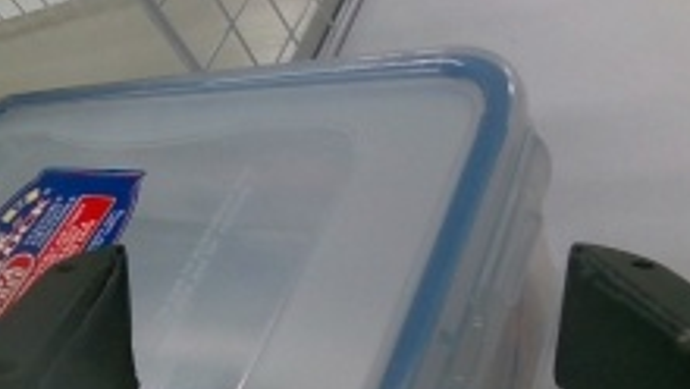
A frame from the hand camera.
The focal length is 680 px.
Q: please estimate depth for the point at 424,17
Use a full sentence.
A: From the viewpoint of this photo, the point at 424,17 is 27.0 centimeters away.
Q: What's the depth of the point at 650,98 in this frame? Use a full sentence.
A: The distance from the camera to the point at 650,98 is 19.9 centimeters.
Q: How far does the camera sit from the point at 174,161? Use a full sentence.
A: From the lens, the point at 174,161 is about 16.2 centimeters away.
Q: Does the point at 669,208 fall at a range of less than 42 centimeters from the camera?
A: Yep
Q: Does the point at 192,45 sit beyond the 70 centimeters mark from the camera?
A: Nope
